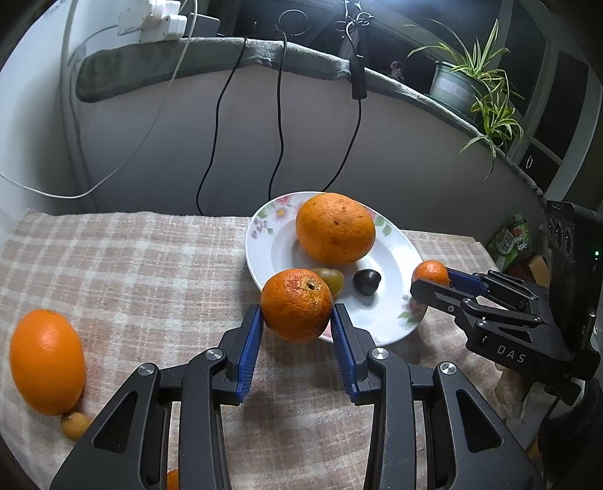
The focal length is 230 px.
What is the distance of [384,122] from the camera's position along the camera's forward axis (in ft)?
1.031

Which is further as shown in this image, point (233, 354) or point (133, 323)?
point (133, 323)

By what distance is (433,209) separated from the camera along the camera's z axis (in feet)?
1.546

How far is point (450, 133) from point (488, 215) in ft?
1.170

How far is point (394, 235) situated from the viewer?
0.246 metres

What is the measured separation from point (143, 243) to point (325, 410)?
0.213 metres

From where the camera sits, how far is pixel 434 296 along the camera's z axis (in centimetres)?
14.4

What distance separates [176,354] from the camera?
0.445ft

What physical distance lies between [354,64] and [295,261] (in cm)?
27.7

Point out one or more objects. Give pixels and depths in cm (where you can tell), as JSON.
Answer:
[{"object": "large orange", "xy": [335, 228], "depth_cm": 18.2}, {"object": "floral plate", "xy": [264, 260], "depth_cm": 18.3}, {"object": "greenish fruit", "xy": [332, 281]}, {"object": "small dark fruit", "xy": [366, 281], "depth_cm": 19.7}, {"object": "tabletop", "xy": [151, 271], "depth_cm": 17.3}, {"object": "small yellowish fruit", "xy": [75, 426]}]

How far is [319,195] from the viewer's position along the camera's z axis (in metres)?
0.206

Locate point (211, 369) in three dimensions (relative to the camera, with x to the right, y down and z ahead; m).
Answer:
(-0.030, 0.041, 0.069)

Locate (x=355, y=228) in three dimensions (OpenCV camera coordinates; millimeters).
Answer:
(48, -18, 184)

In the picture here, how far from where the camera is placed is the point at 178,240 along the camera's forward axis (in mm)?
203

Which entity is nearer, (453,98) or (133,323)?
(133,323)

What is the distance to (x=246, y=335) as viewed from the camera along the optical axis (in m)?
0.091

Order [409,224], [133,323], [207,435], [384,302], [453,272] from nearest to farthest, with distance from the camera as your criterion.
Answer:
1. [207,435]
2. [133,323]
3. [453,272]
4. [384,302]
5. [409,224]

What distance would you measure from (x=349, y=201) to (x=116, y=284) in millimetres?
220
